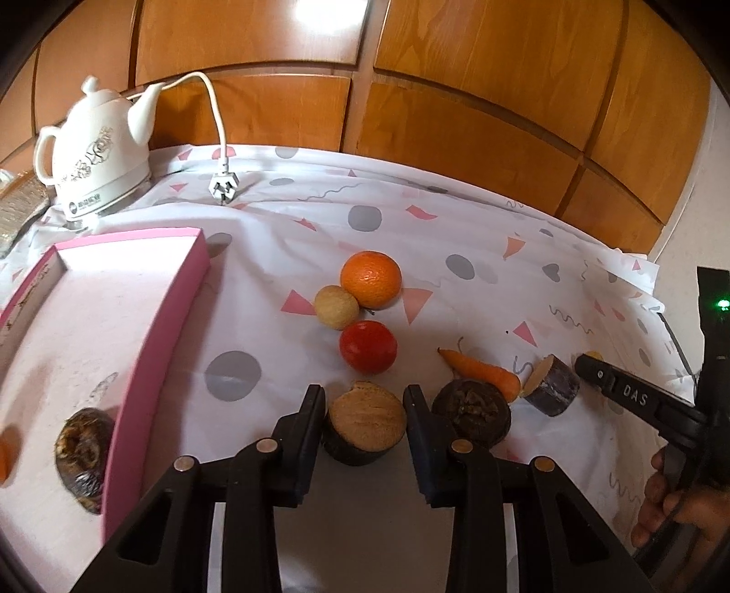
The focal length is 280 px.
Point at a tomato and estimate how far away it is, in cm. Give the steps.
Position in the image: (367, 345)
Edge pixels: (351, 324), (386, 370)
Size in the image = sqrt((386 - 351)^2 + (370 - 324)^2) = 58 px
Physical size ≈ 3.0 cm
Distance = focal length * physical size / size in the image = 280 * 3.0 / 58 = 14.5 cm
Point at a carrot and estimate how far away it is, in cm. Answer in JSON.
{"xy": [482, 371], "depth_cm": 15.4}
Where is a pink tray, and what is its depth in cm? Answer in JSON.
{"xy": [159, 320], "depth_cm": 11.5}
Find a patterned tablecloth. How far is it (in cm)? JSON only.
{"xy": [479, 236], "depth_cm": 26.2}
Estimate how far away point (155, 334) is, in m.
0.110
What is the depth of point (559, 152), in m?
0.312
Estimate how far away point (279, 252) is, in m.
0.200
